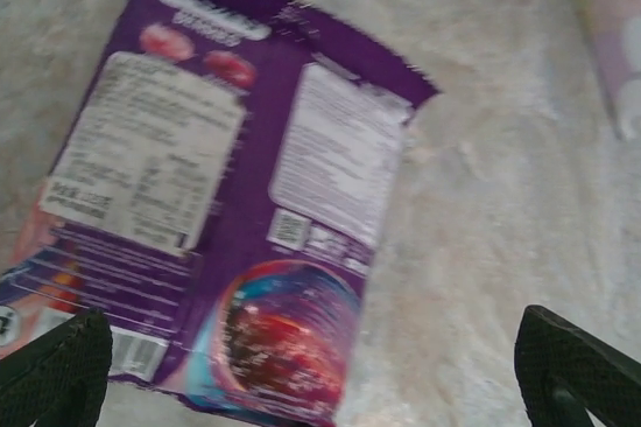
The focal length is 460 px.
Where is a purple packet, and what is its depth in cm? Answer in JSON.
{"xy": [209, 208], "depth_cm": 14.9}
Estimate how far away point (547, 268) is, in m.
0.257
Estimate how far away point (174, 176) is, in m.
0.148
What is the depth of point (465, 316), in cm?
22.7
